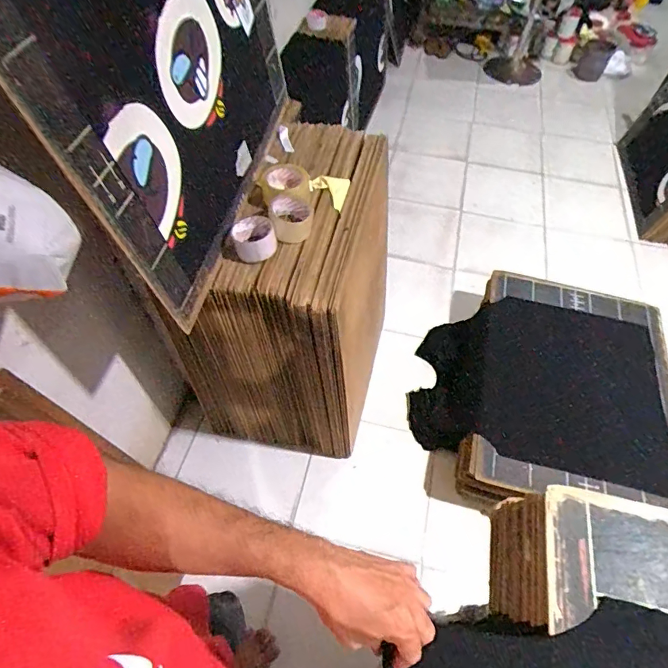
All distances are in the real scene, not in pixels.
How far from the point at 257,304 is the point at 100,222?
1.174ft

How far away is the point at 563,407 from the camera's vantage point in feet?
4.989

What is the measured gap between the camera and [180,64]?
0.738 m

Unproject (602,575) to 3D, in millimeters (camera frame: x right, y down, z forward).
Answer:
(291, 261, 486)

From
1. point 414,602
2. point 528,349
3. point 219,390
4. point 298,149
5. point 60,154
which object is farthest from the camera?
point 528,349

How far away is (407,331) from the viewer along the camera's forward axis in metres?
1.783

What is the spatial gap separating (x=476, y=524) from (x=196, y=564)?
1.195 metres

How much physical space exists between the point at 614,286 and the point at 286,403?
1679 mm

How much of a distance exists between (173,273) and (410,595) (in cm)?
59.6

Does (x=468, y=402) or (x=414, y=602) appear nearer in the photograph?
(x=414, y=602)

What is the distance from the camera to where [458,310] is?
1.903 meters

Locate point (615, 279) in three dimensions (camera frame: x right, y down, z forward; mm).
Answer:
(1306, -252, 2080)

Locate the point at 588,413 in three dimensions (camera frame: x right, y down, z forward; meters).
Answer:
(0.842, 0.262, 1.485)

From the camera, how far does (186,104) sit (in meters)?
0.763

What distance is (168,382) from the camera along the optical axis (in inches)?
52.95

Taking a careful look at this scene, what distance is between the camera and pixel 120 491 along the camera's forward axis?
0.385 meters

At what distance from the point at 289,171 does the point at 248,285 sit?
32.0cm

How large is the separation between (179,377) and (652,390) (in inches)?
58.36

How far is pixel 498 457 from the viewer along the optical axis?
4.305ft

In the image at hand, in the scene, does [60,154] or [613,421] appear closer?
[60,154]

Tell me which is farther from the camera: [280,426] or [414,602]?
[280,426]

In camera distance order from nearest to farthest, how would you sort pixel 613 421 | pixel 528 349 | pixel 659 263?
pixel 613 421 → pixel 528 349 → pixel 659 263

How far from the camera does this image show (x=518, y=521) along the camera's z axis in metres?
0.568
